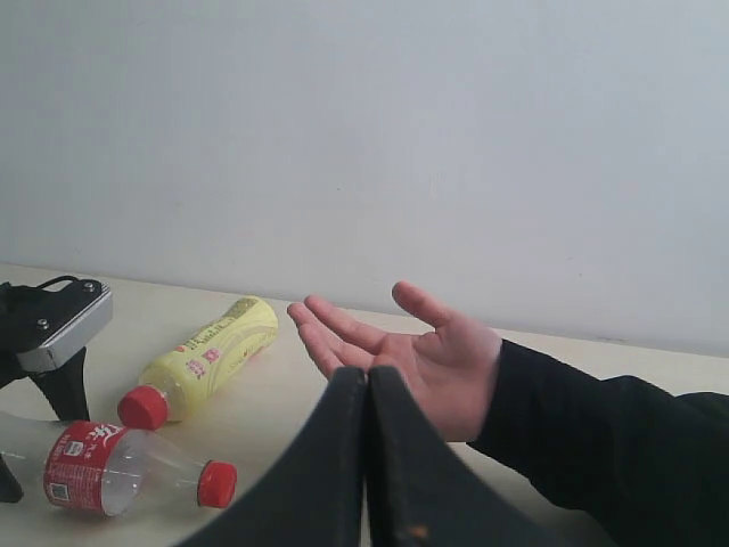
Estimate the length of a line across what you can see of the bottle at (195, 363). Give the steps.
Physical size ≈ 5.8 cm
Edge pixels: (180, 345), (217, 389)
Size in the image = √((217 − 180)² + (389 − 345)²) = 57 px
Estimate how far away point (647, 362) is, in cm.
65.3
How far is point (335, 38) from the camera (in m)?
0.64
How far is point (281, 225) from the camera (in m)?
0.75
